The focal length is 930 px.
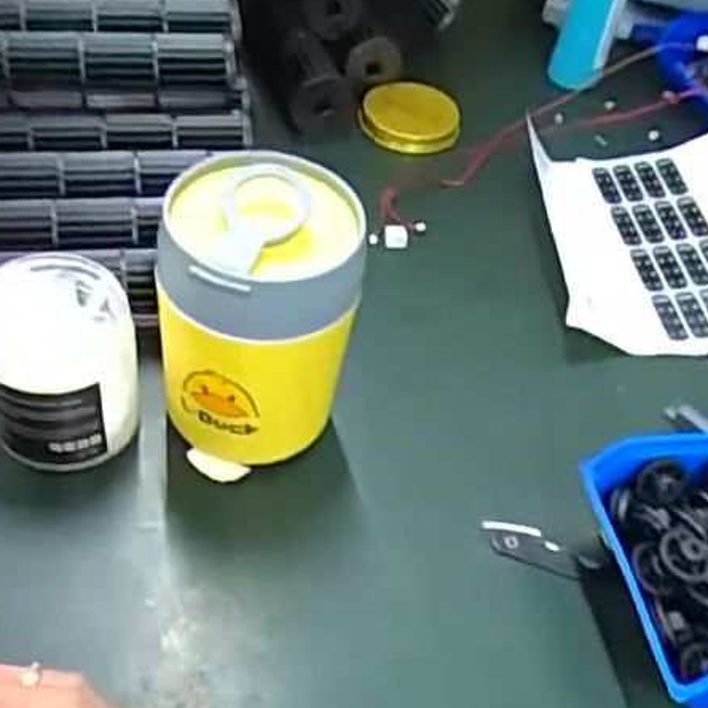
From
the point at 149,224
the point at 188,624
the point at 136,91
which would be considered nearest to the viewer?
the point at 188,624

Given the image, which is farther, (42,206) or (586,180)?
(586,180)

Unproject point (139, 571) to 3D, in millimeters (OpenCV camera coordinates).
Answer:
(-100, 101, 421)

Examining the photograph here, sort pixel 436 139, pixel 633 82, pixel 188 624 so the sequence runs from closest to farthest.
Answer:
pixel 188 624 → pixel 436 139 → pixel 633 82

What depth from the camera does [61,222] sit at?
1.768 feet

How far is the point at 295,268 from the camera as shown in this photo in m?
0.405

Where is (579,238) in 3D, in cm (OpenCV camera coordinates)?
(14.6, -7.4, 63.1)

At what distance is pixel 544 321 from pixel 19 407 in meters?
0.308

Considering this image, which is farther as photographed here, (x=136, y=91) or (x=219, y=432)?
(x=136, y=91)

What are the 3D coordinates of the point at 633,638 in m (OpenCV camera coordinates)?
(0.130, 0.132, 0.434)

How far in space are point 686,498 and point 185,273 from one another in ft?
0.823

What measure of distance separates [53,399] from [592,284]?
1.096ft

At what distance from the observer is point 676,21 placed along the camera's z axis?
0.792 m

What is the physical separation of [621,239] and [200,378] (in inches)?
13.69

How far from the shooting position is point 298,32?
0.760 metres

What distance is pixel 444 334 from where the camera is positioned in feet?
2.019

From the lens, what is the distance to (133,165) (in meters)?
0.574

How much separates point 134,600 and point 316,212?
0.632ft

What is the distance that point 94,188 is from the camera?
565mm

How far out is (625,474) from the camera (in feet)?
1.458

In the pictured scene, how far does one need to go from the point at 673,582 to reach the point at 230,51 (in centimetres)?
42.7

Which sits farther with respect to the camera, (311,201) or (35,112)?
(35,112)

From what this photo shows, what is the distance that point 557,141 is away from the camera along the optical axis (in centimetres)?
71.6
